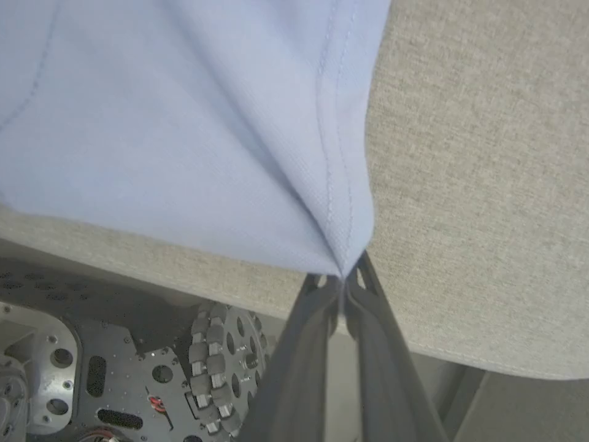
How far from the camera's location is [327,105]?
11.0 cm

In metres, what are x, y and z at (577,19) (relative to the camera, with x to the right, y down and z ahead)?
(0.120, -0.087, 0.111)

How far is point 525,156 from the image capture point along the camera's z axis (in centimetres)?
12.5

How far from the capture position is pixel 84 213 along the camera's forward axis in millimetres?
138

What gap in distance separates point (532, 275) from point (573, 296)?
29mm

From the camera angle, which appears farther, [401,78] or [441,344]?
[441,344]

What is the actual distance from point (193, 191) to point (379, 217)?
0.258ft

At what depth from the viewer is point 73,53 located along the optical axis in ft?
0.387

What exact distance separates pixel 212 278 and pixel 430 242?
0.104 m

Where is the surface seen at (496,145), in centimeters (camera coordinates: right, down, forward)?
(9.0, -3.3, 12.4)

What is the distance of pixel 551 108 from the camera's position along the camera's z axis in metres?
0.120

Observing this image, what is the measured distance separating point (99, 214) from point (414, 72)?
14.5 centimetres

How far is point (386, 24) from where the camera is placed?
11.4 cm

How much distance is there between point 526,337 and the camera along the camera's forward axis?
0.146 m

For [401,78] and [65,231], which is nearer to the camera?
[401,78]

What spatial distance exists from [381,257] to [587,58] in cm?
12.7

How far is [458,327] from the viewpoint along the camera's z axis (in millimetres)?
146

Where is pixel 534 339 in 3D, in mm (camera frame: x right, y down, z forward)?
(129, 64, 147)

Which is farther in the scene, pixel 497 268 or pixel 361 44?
pixel 497 268

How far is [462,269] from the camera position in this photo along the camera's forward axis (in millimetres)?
139

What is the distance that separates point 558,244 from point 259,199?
146 mm
